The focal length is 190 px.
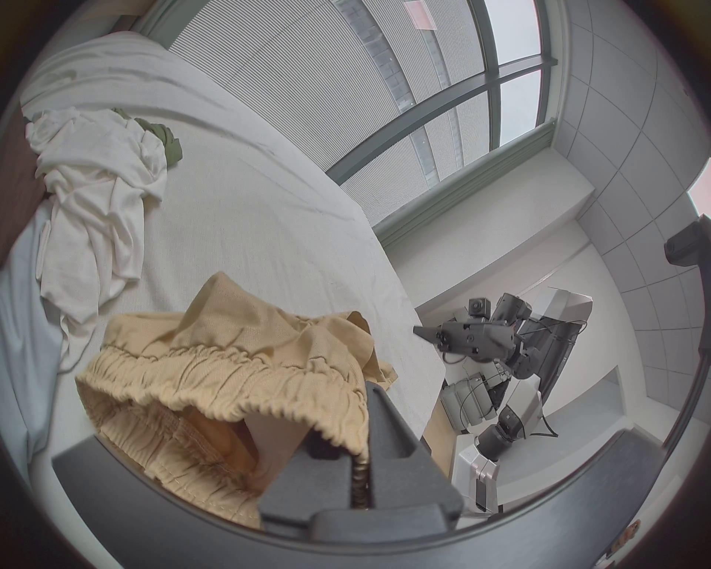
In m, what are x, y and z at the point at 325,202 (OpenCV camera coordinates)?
(-0.123, -0.345, 0.769)

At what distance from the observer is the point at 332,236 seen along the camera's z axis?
62.6cm

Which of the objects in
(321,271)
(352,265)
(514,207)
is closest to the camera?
(321,271)

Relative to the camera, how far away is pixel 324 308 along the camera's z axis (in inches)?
15.20

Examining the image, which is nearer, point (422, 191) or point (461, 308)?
point (422, 191)

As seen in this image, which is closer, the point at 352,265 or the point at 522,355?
the point at 522,355

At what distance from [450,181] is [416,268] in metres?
0.959

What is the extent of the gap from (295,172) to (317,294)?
538 millimetres

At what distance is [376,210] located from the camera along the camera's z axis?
177.9 centimetres

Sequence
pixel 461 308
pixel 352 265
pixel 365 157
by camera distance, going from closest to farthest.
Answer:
1. pixel 352 265
2. pixel 365 157
3. pixel 461 308

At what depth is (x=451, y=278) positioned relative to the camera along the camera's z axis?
186.0cm

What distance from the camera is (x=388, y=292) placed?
0.840 m

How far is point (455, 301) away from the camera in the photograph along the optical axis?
7.829 feet

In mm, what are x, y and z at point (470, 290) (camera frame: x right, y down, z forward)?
(1547, 84, 2316)

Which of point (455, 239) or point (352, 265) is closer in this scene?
point (352, 265)

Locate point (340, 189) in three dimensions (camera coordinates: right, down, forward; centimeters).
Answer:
(-10.3, -68.2, 129.1)

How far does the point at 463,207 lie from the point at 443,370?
5.707 feet

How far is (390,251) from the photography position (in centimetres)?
217.4

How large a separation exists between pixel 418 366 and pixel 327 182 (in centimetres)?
107.5

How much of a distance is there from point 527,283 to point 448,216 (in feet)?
4.695

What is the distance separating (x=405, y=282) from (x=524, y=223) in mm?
1455

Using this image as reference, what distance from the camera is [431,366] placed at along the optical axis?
2.709ft

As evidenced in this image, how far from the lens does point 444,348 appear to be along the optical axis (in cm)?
27.9
